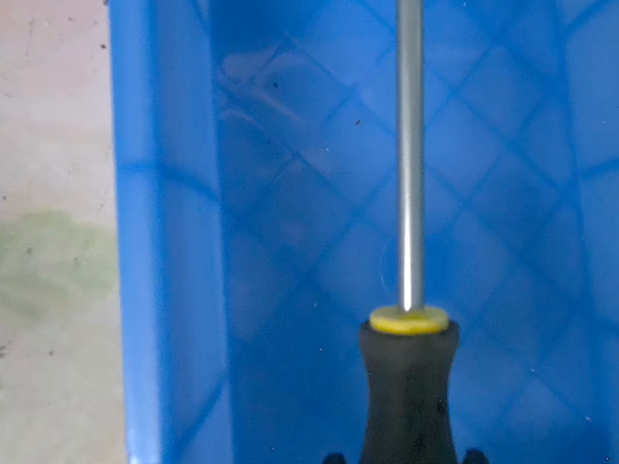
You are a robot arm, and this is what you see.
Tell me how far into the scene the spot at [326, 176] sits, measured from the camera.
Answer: 14.9 cm
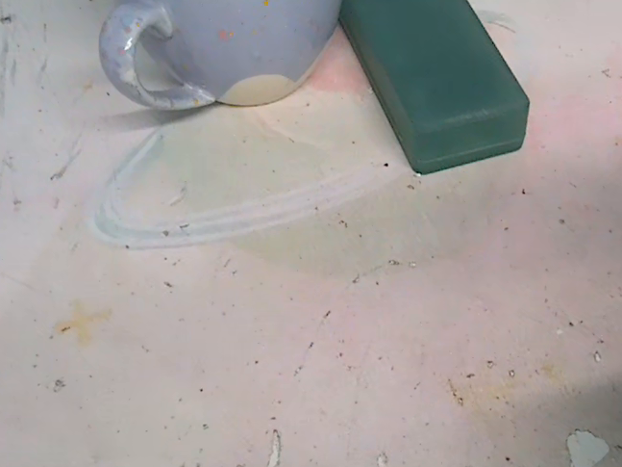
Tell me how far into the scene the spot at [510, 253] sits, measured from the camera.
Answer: 31.7 cm
